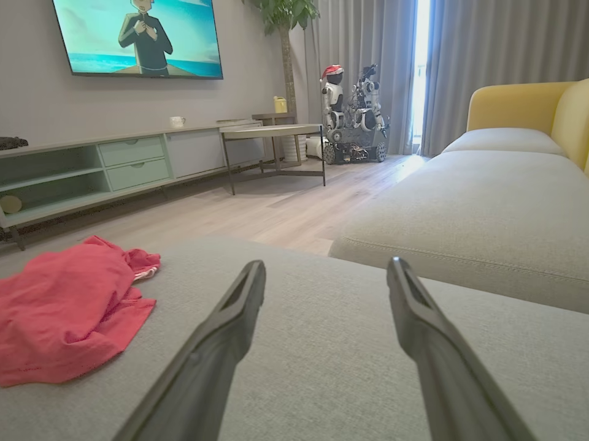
**Estimate the distance that separates the spot at (x=139, y=197) and the spot at (x=553, y=253). Give it in m. Answer in JSON.**
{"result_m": 2.67}

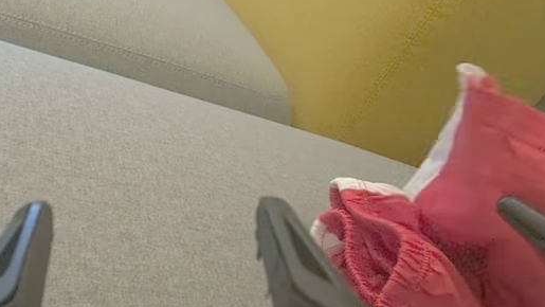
**Estimate the distance that separates the spot at (x=509, y=178) and the spot at (x=110, y=97). Give it in m. Answer in JSON.**
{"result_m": 0.27}

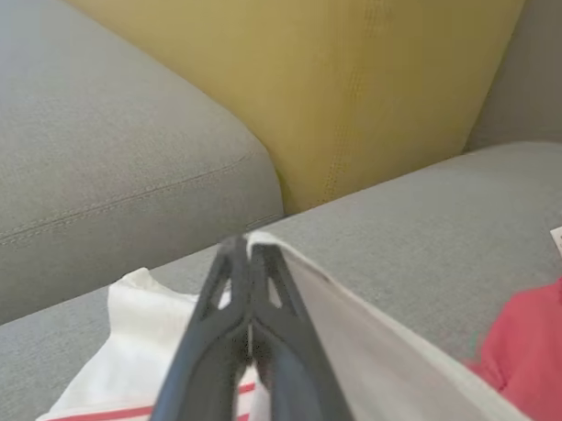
**Estimate the distance that separates the spot at (x=182, y=189) and the spot at (x=129, y=403). Give it in m. Answer in JSON.**
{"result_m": 0.27}

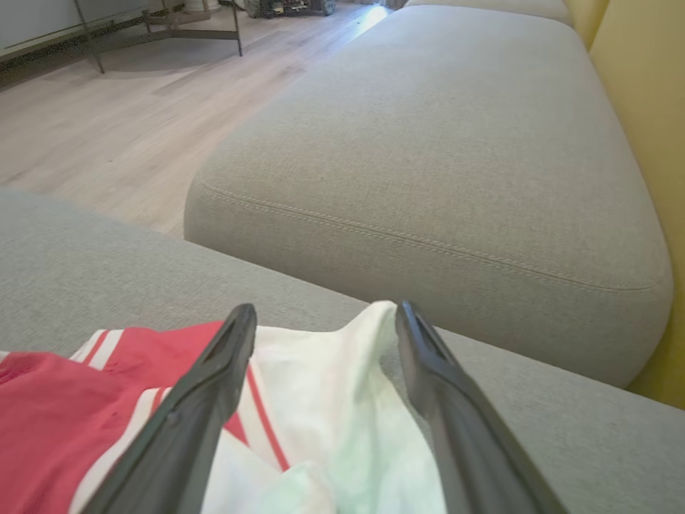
**Estimate the distance that separates the spot at (x=369, y=126) and the spot at (x=200, y=303). Give it in m. Answer in JSON.**
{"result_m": 0.33}

